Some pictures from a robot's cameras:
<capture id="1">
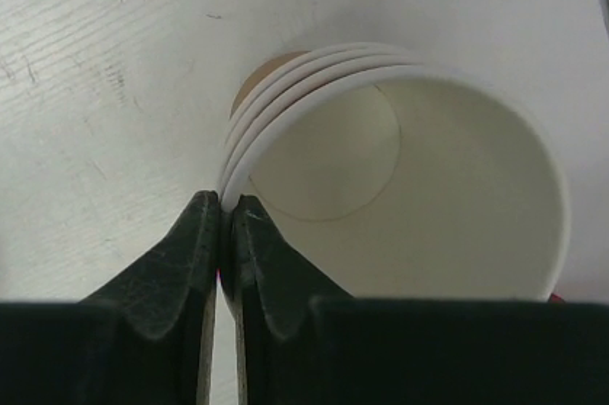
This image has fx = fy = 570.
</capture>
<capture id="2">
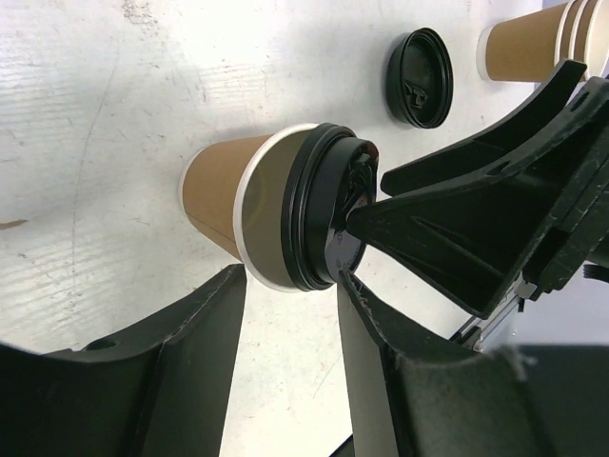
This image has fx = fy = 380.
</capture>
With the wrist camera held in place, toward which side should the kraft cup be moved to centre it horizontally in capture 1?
left

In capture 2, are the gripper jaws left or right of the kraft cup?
left

